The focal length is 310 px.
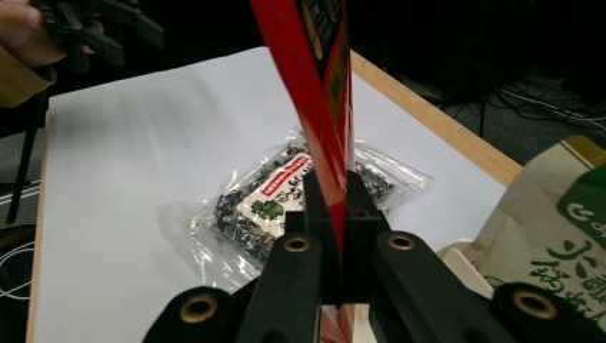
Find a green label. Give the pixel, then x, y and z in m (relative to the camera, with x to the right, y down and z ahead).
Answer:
[589, 200], at (0.165, 0.017, 0.177)

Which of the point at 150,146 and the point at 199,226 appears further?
the point at 150,146

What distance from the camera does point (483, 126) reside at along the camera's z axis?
4.985ft

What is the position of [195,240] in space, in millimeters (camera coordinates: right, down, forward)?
(-116, 75, 334)

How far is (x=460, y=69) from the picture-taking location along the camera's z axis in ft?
4.99

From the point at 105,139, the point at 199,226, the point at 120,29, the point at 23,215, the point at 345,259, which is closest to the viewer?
the point at 345,259

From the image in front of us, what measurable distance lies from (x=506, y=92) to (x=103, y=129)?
1.94 m

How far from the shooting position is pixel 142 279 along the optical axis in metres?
0.30

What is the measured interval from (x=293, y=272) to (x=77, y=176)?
44.9 cm

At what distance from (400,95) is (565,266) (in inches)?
15.62

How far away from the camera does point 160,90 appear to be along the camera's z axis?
0.54 m

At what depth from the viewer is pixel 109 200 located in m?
0.37

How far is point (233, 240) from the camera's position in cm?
32.1

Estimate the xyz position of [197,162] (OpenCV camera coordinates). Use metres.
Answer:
(-0.141, -0.012, 0.417)

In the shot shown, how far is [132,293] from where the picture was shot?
0.964ft

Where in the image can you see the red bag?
(322, 86)

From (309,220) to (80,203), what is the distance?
0.40 metres

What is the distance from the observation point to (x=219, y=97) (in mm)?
523

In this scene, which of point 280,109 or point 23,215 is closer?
point 280,109
